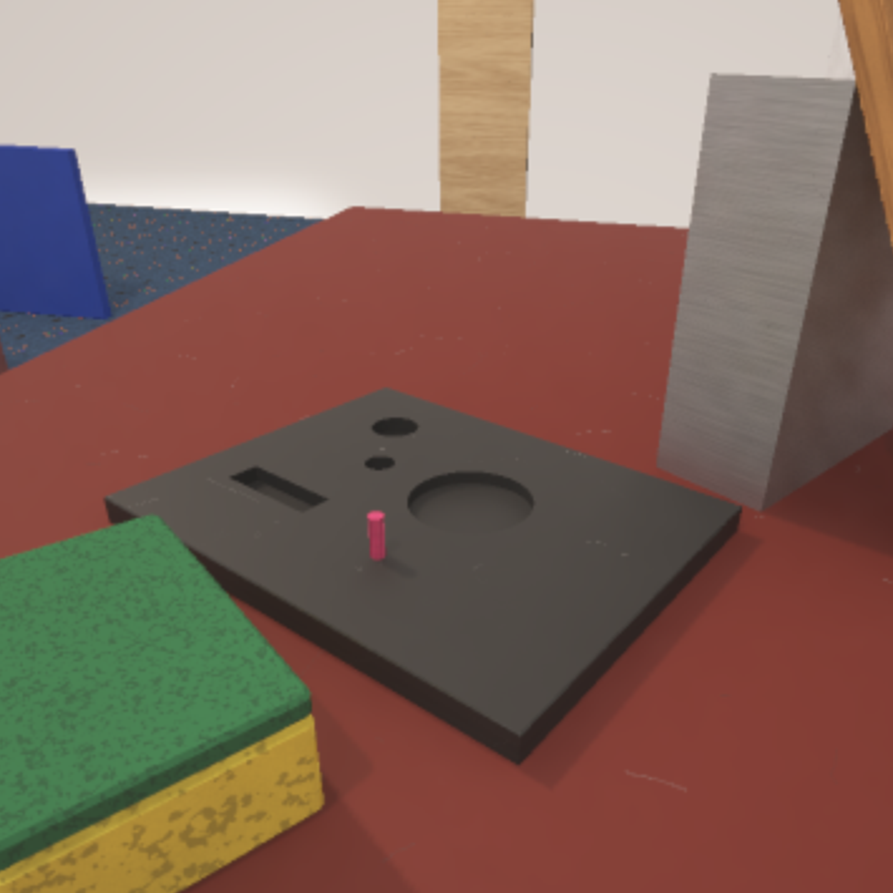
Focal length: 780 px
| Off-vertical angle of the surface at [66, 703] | 90 deg |
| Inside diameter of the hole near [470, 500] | 4.3 centimeters |
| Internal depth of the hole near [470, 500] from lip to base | 0.5 centimeters |
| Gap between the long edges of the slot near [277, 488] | 1.1 centimeters |
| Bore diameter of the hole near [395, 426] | 1.9 centimeters |
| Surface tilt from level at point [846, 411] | 90 deg |
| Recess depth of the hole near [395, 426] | 0.6 centimeters |
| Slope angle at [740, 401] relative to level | 90 deg |
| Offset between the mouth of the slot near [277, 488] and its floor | 0.6 centimeters |
